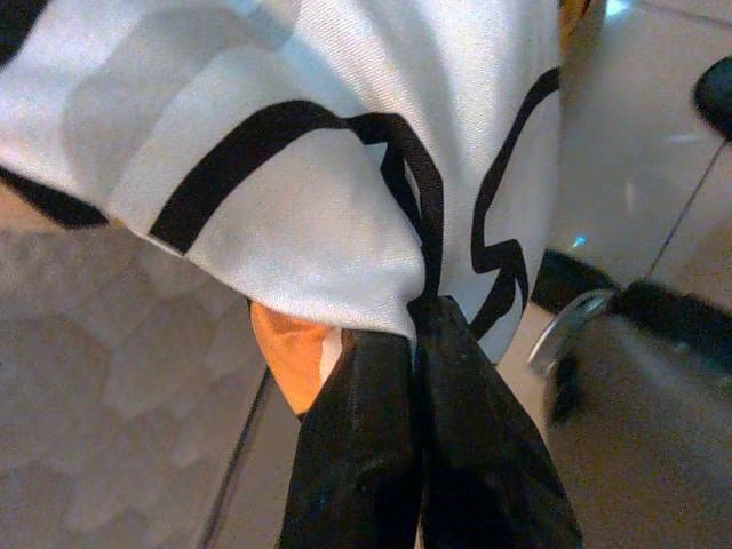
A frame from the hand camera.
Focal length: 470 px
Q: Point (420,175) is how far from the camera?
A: Close to 96 mm.
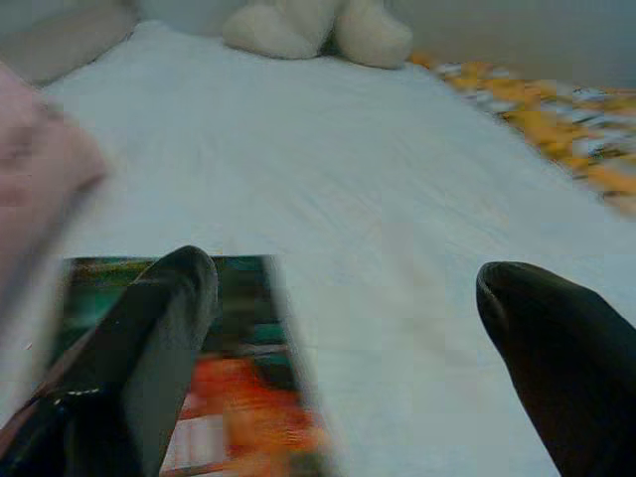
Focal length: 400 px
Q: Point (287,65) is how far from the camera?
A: Close to 908 mm.
